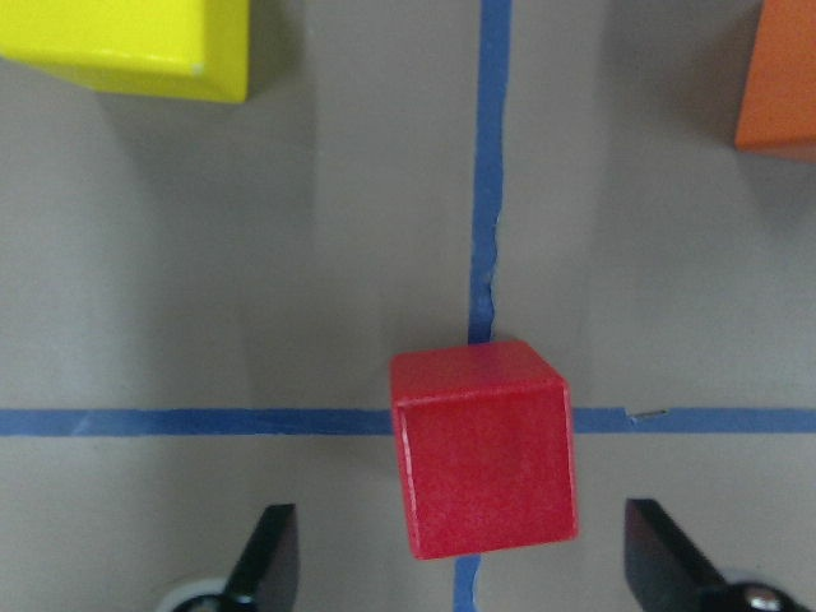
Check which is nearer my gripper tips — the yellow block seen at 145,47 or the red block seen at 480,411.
From the fingertips, the nearer of the yellow block seen at 145,47 and the red block seen at 480,411 is the red block.
